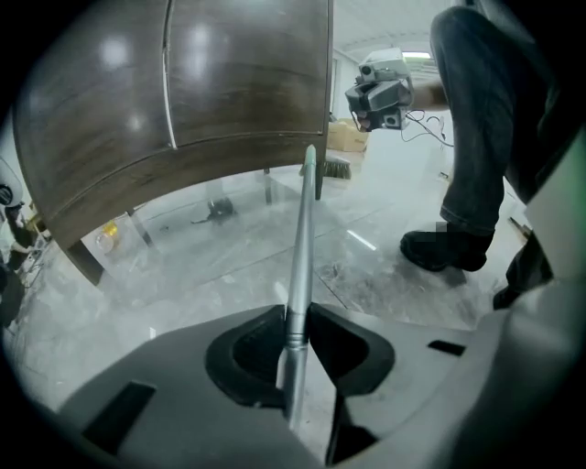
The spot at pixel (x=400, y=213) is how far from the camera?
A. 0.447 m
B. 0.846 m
A.
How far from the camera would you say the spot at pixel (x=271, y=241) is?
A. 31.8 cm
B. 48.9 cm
A.
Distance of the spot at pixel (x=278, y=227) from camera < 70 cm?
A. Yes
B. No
A.
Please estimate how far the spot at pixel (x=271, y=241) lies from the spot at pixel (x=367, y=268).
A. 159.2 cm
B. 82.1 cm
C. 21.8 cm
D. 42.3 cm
C.
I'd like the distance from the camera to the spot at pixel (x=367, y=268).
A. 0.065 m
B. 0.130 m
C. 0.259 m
C.
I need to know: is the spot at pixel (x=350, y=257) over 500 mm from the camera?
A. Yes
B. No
B.
